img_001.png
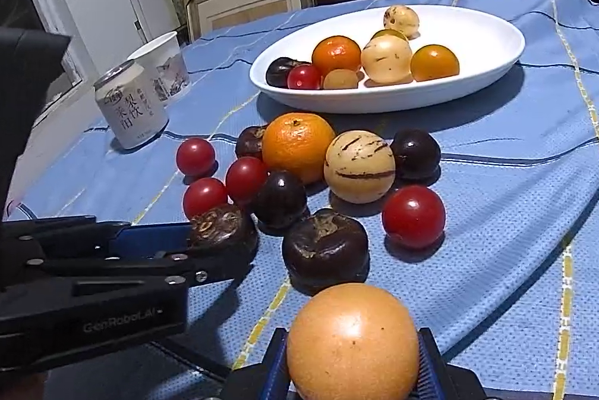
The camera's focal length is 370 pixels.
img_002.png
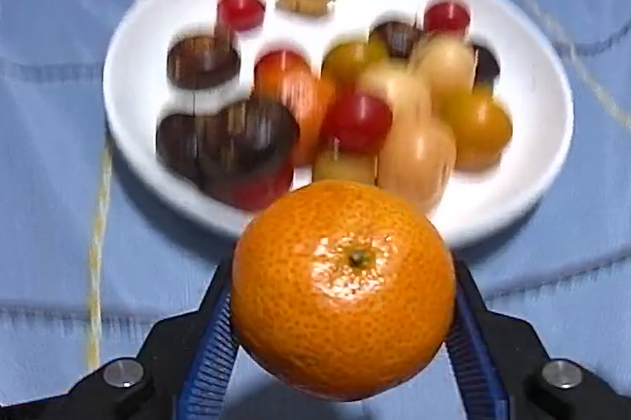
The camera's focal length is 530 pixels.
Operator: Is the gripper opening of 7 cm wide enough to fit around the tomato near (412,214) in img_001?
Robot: yes
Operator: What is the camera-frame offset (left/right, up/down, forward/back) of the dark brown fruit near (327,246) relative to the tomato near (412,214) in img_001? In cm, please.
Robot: left: 3.8, down: 1.4 and back: 0.0
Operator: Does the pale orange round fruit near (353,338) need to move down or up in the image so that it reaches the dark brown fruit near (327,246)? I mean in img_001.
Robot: up
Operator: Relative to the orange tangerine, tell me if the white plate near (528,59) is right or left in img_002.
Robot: right
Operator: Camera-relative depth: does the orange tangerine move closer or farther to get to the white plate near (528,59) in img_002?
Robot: farther
